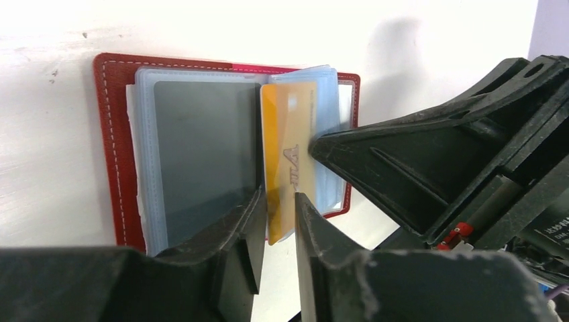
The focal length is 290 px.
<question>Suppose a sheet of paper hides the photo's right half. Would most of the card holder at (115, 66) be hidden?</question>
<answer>no</answer>
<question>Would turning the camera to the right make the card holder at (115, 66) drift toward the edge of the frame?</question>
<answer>yes</answer>
